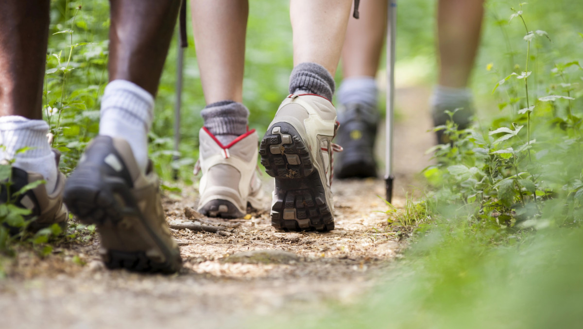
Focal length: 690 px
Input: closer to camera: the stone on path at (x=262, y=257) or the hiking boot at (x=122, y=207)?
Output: The closer one is the hiking boot.
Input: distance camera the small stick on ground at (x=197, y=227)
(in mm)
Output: Looks like 1277 millimetres.
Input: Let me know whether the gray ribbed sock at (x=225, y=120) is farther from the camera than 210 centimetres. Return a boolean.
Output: false
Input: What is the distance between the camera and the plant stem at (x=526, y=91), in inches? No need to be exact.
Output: Estimated at 48 inches.
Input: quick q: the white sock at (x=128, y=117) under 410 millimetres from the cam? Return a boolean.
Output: false
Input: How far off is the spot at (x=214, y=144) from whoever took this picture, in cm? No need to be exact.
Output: Looks like 141 centimetres.
